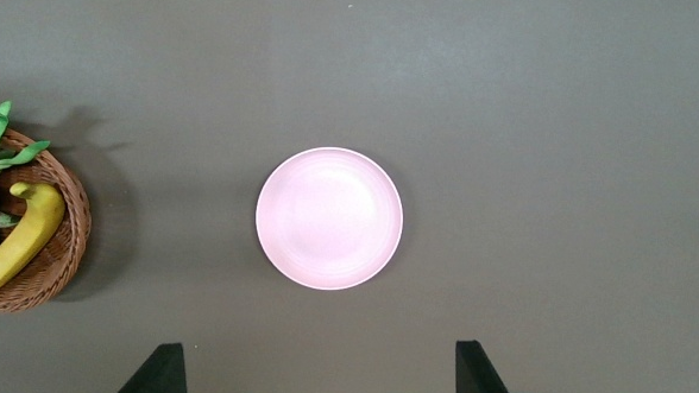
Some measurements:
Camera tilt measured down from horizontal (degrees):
80
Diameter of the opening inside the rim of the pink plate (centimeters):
18
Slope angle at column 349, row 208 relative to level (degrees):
1
